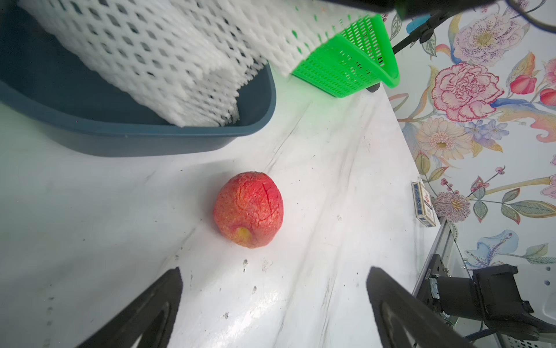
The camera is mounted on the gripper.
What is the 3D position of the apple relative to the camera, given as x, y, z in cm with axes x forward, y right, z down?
13.0, -1.8, 2.5
